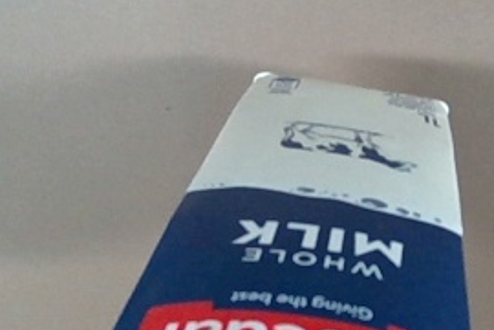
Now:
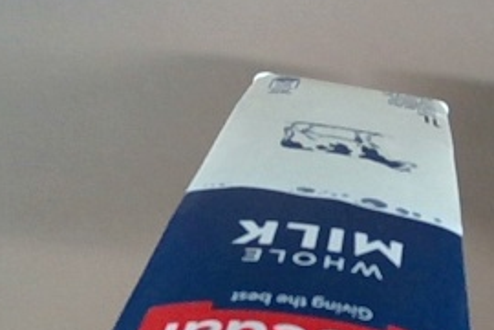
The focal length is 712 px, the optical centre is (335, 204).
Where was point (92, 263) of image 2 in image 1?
out of view
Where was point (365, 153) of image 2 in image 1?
moved
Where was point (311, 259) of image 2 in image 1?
moved
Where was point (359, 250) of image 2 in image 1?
moved
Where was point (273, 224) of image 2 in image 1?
moved
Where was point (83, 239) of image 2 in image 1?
out of view
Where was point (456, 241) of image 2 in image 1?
on the gripper
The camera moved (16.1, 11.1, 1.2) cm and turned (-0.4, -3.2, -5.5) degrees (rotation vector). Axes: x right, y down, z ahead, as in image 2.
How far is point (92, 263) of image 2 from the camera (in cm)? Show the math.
Same point in image 1: out of view, so can't triangulate
Depth by eye ≈ 44.4 cm
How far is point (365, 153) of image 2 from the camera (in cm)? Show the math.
Same point in image 1: it moved, so can't triangulate
Depth by eye ≈ 17.0 cm
